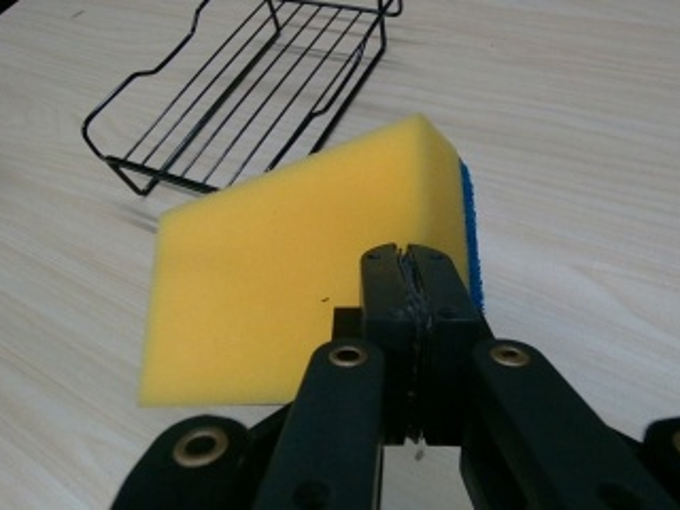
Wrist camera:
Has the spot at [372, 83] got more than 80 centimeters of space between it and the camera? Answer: nope
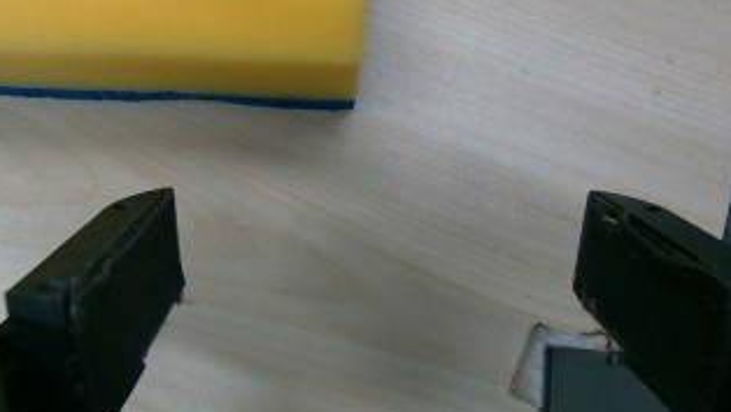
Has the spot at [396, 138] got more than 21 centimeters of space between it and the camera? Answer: nope
